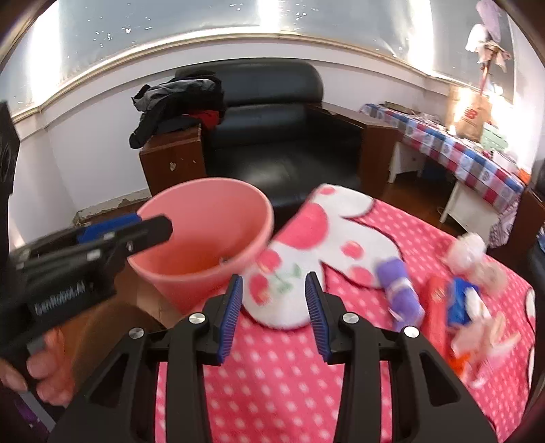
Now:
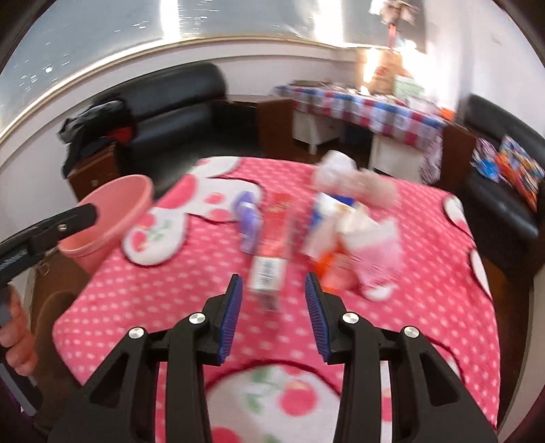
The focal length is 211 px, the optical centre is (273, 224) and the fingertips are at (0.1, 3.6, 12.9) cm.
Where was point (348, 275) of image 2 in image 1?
[471, 370]
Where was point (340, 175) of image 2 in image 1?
[476, 262]
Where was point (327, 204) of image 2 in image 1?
[475, 302]
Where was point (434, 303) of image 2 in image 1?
[500, 391]
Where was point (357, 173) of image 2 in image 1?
[487, 264]
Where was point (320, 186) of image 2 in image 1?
[453, 264]
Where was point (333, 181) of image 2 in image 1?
[469, 265]
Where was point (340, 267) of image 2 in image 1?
[470, 363]
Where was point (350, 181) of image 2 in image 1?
[482, 270]
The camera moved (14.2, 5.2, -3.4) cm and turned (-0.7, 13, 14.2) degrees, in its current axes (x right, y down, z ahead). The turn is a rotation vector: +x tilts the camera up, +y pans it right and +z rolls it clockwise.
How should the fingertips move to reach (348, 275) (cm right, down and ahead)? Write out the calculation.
In image 1: (471, 370)
Lens distortion: too large to triangulate
Depth by eye ≈ 18.1 cm
Right of the camera ≈ 6.9 cm
Down from the camera ≈ 4.7 cm
Offset = (right, down, depth) - fingertips = (6.9, 4.7, 18.1) - (0.1, 3.6, 12.9) = (6.8, 1.1, 5.2) cm
Between the fingers? no
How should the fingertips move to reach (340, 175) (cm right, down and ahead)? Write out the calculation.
In image 1: (476, 262)
Lens distortion: too large to triangulate
Depth by eye ≈ 28.0 cm
Right of the camera ≈ 9.4 cm
Down from the camera ≈ -6.9 cm
Offset = (right, down, depth) - fingertips = (9.4, -6.9, 28.0) - (0.1, 3.6, 12.9) = (9.3, -10.5, 15.1) cm
Between the fingers? no
